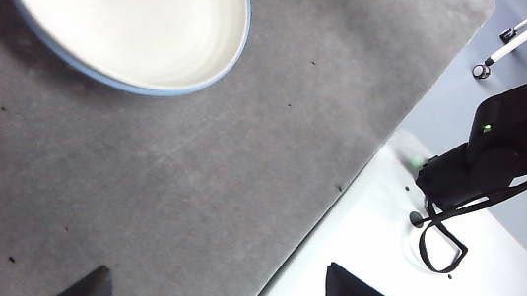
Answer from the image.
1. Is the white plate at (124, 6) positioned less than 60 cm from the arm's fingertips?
Yes.
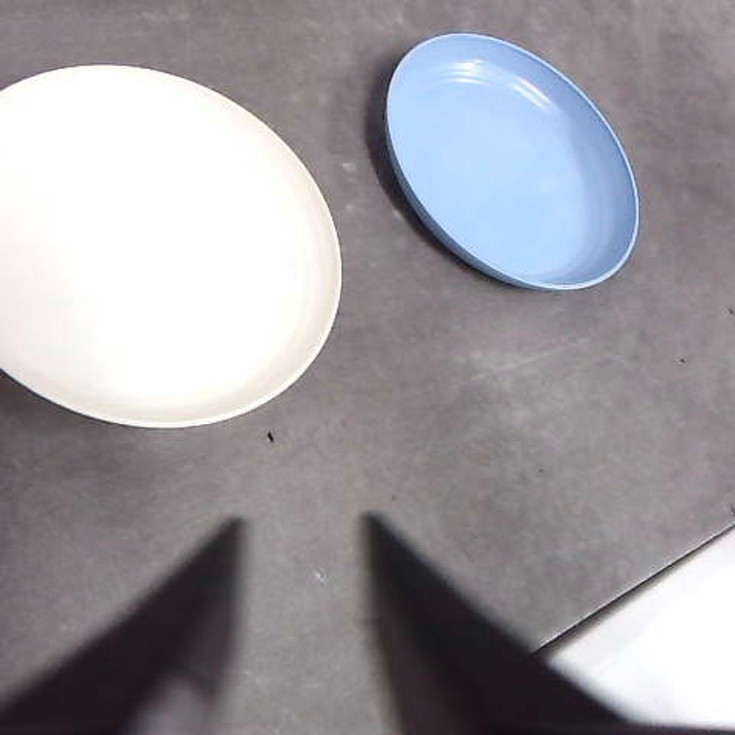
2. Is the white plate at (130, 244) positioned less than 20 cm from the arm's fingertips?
No.
